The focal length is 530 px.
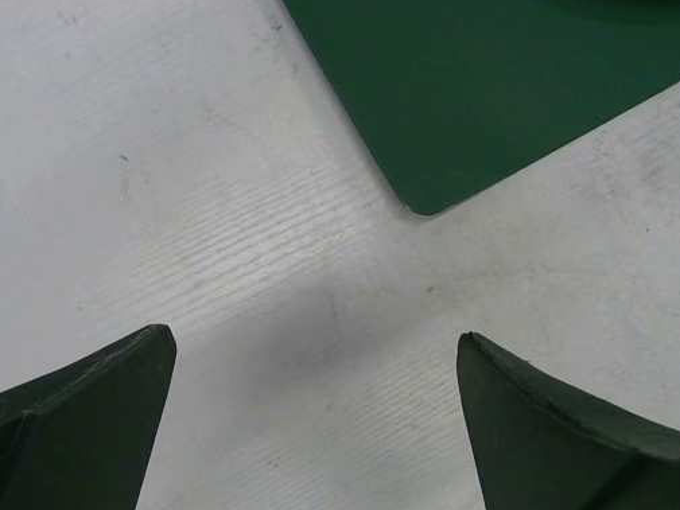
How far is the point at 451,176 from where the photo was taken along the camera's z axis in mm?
256

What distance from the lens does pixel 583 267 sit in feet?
0.861

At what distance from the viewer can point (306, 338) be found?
0.252 m

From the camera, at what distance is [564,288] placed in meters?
0.261

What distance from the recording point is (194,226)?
250mm

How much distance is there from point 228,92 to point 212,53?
2.0 centimetres

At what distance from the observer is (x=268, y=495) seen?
0.248 meters

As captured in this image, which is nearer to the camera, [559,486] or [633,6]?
[559,486]

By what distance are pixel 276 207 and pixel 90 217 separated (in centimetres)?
8.7

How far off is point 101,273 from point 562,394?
8.49 inches

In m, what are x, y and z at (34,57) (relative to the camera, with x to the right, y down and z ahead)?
(-0.143, -0.093, 0.248)

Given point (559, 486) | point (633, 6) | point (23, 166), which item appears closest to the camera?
point (559, 486)

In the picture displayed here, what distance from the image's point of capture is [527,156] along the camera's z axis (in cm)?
25.9

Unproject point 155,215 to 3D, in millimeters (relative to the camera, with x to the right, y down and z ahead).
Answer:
(-87, -18, 249)

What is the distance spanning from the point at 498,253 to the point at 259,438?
146 mm

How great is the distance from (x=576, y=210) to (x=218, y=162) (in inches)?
6.92

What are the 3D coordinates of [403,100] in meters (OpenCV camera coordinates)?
(0.030, -0.073, 0.256)

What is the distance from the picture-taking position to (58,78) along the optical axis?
248mm

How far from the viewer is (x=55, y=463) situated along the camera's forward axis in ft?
0.284

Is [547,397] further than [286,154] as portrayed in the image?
No

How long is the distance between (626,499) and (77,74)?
270mm

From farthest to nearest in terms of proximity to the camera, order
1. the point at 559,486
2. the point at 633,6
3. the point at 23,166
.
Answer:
the point at 633,6 > the point at 23,166 > the point at 559,486
